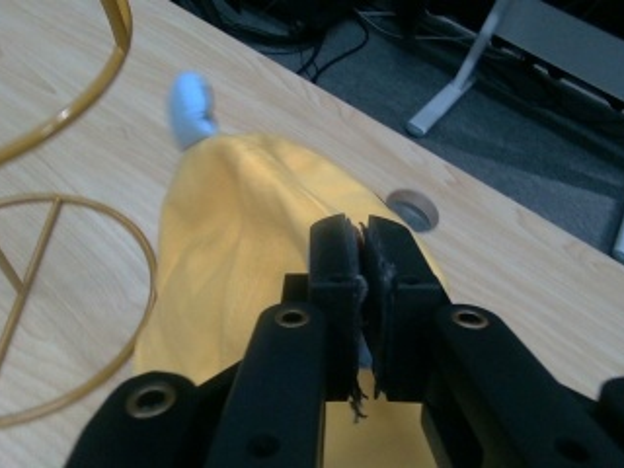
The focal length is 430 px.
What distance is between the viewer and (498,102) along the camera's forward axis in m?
1.663

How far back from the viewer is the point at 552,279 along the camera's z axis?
36.4 centimetres

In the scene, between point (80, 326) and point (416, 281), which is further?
point (80, 326)

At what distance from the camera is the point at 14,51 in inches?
15.65

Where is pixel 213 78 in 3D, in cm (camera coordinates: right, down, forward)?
(-10.1, -15.8, 43.3)

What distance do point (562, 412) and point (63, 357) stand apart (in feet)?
0.898

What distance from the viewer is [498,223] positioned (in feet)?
1.281

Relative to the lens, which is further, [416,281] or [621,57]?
[621,57]

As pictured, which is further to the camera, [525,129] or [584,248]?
[525,129]

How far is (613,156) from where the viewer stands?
1596 millimetres

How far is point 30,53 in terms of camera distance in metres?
0.400

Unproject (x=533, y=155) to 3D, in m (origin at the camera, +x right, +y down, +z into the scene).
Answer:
(0.793, -0.283, 1.510)

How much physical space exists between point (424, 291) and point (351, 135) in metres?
0.362

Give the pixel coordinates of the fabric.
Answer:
(242, 225)

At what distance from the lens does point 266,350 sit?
0.064 m

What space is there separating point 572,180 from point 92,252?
1.591 metres

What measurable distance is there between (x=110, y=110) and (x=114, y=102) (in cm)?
1.1

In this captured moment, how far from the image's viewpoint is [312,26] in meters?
1.619
